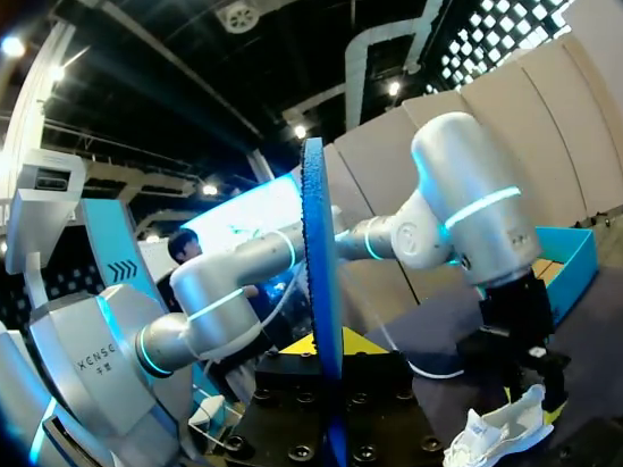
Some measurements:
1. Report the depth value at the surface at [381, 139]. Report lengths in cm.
180.8 cm
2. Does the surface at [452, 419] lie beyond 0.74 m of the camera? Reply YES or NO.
NO
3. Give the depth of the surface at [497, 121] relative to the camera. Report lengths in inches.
61.6 in
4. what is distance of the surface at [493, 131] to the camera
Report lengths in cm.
164.0 cm
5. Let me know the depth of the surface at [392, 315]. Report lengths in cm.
202.7 cm
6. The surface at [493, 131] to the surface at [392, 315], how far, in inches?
80.6 in
